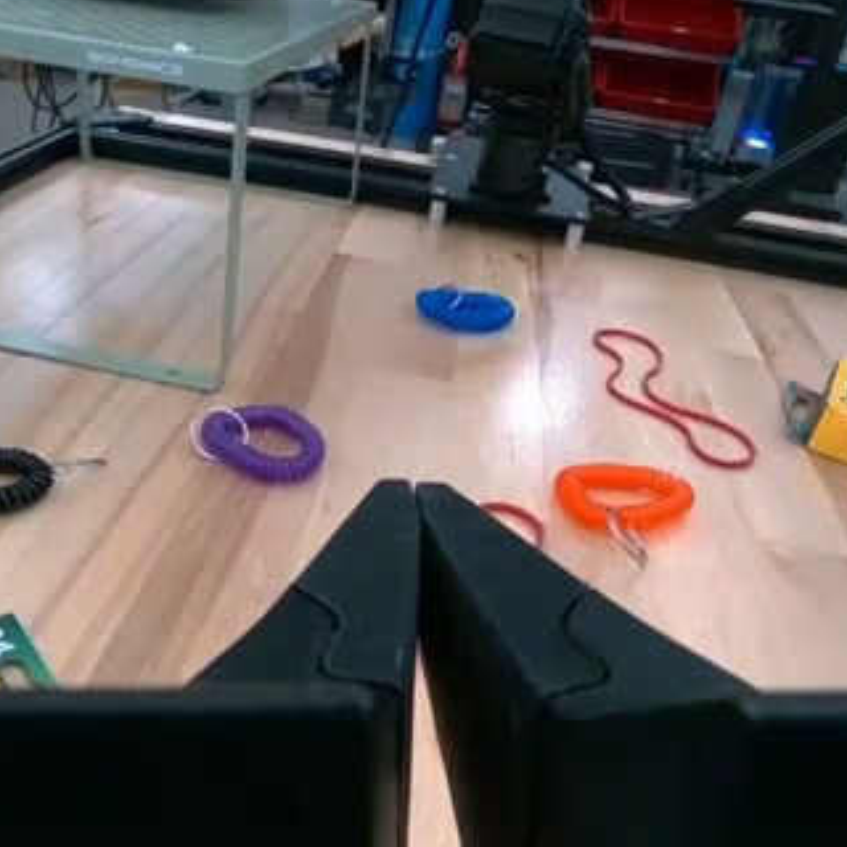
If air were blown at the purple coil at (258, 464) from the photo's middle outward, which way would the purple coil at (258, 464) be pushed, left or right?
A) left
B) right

A

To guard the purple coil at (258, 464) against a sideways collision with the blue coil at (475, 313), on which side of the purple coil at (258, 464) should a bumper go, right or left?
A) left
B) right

B

